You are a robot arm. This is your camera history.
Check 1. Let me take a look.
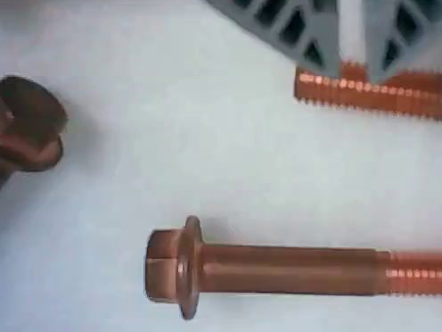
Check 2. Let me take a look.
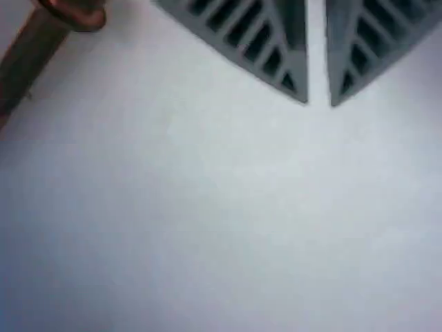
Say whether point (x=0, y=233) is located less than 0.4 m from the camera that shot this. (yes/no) Yes
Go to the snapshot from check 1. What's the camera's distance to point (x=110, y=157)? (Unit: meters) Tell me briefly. Estimated at 0.174 m.
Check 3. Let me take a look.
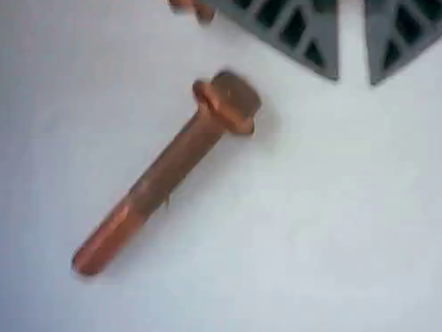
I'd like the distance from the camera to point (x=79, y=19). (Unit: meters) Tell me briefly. Point (x=79, y=19) sits about 0.247 m away.
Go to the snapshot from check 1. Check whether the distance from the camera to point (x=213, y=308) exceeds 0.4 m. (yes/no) No
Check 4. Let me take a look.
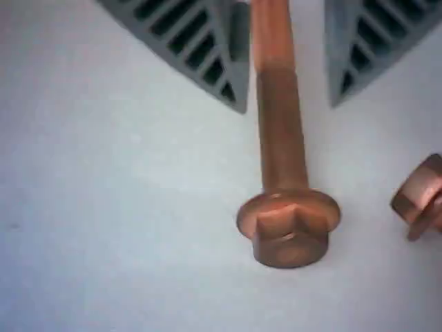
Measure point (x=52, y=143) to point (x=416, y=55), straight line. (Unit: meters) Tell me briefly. roughly 0.188 m
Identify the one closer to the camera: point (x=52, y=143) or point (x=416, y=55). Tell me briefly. Point (x=416, y=55) is closer to the camera.
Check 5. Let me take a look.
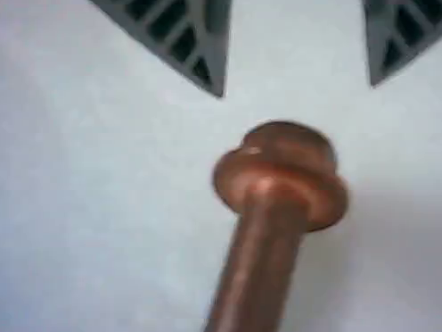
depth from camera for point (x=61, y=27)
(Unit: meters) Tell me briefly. 0.135 m, roughly.
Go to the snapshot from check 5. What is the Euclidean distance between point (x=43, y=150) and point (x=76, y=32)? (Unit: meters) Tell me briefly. Best guess: 0.053 m.
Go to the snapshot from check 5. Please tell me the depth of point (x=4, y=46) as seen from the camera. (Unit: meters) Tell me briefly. Around 0.137 m.
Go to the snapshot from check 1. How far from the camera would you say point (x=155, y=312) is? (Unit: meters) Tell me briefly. Approximately 0.156 m.
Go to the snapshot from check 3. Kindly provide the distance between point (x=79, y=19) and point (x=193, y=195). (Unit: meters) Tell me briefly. Roughly 0.128 m.
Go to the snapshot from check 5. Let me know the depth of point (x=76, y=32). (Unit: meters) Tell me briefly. Its depth is about 0.136 m.
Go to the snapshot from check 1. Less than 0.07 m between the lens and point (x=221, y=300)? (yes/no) No
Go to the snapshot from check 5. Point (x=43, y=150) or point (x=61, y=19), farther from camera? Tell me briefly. That would be point (x=43, y=150).
